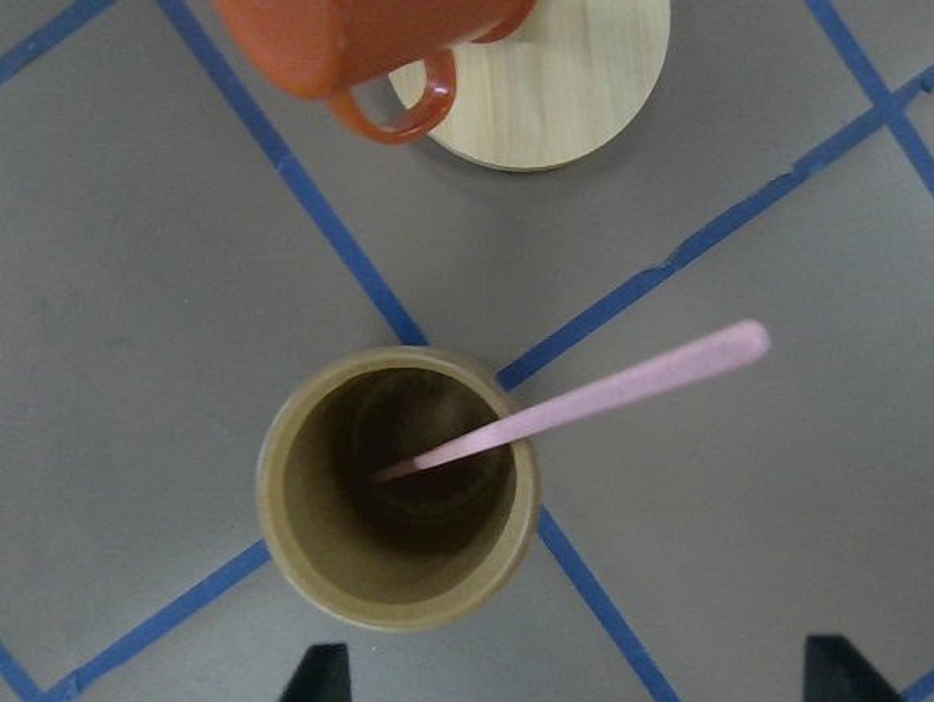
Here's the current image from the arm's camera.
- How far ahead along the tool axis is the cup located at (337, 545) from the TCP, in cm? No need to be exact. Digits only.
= 9
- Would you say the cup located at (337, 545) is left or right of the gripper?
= left
